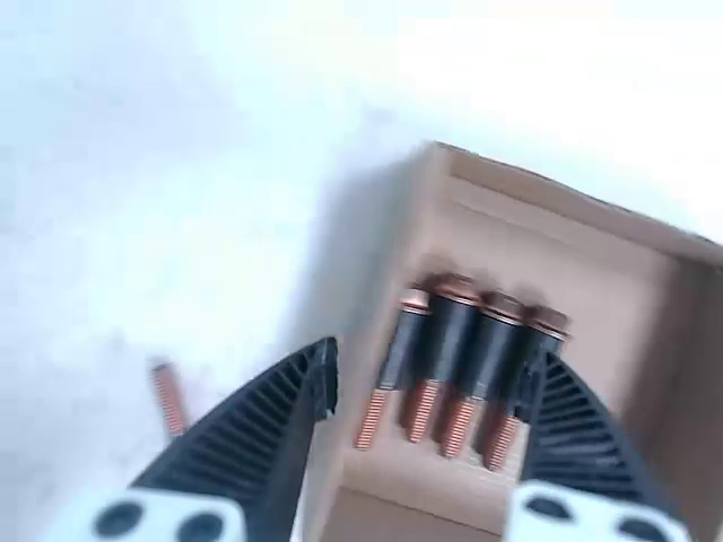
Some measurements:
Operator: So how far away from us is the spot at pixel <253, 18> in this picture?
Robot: 7.8 in
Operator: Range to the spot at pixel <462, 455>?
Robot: 9.0 in
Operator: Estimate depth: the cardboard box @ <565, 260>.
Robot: 8.7 in
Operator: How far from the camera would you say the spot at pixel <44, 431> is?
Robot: 8.5 in
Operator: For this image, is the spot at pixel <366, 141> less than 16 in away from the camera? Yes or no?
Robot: yes
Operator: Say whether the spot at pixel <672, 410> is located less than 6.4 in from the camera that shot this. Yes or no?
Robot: no
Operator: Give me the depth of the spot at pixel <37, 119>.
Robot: 7.8 in
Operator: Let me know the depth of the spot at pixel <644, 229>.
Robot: 7.7 in
